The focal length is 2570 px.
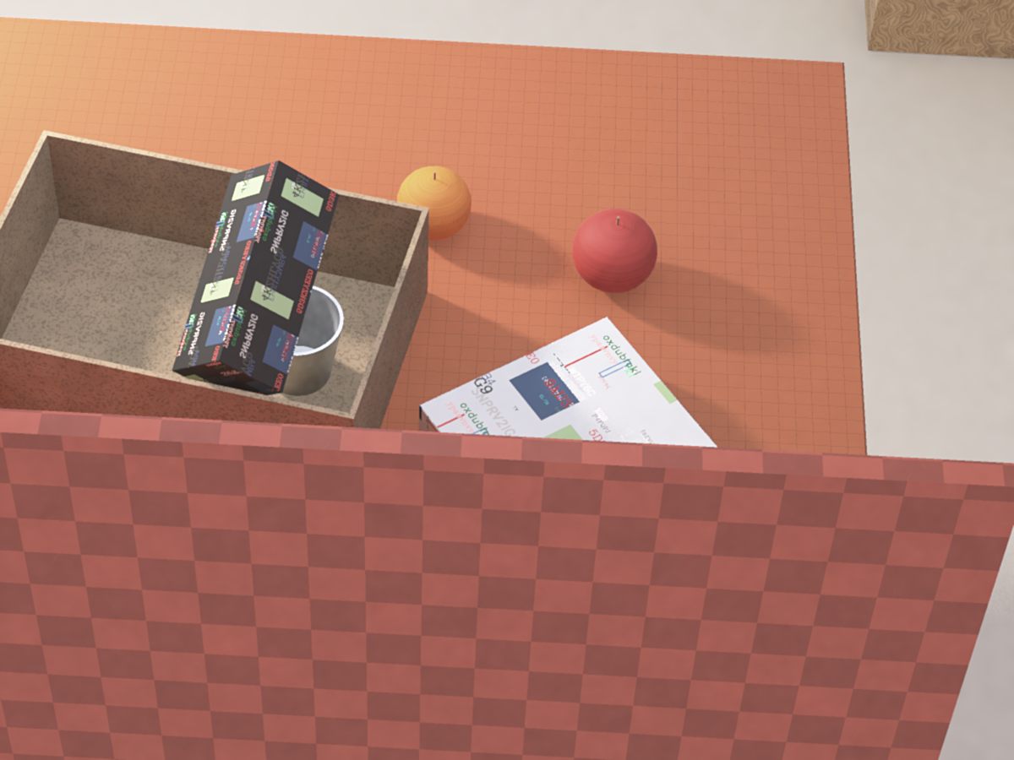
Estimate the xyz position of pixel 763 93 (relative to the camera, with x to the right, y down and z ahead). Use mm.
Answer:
(268, -300, 2686)

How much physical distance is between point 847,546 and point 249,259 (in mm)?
713

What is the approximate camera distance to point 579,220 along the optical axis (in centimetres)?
256.3

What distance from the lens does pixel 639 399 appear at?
2350 millimetres

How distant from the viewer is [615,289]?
2.47m

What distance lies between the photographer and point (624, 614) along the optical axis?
185.0 centimetres

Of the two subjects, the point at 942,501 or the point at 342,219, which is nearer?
the point at 942,501

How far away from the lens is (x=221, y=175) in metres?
2.43

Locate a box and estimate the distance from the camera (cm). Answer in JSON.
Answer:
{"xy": [257, 279], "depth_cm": 227.2}

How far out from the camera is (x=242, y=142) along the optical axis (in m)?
2.62

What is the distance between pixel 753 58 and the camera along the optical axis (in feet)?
8.92

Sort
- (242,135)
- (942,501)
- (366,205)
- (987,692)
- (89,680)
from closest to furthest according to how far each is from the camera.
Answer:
1. (942,501)
2. (89,680)
3. (366,205)
4. (242,135)
5. (987,692)

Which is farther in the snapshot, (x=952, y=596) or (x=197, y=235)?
(x=197, y=235)

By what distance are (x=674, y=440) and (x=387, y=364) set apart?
27.3cm

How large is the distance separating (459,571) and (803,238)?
2.813ft

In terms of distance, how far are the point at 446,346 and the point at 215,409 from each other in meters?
0.27

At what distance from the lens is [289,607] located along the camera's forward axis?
186.1 cm

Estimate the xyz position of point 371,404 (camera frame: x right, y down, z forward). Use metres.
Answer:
(-0.122, 0.023, 2.317)
